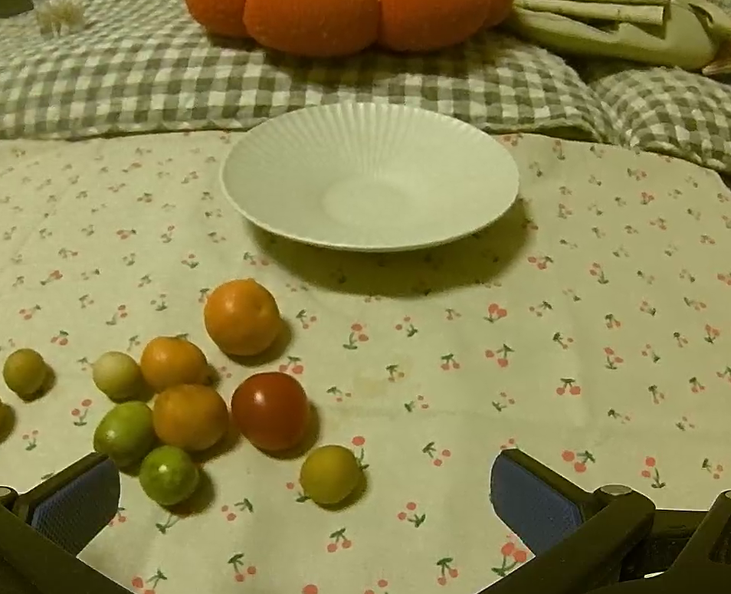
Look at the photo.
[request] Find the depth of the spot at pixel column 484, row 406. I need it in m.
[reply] about 0.289 metres
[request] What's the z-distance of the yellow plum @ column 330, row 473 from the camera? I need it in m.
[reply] about 0.239 metres
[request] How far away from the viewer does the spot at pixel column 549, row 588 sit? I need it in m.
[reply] about 0.064 metres
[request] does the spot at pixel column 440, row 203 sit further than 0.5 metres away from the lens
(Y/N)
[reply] N
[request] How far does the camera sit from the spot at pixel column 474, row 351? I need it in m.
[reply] about 0.318 metres
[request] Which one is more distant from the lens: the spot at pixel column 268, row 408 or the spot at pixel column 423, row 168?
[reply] the spot at pixel column 423, row 168
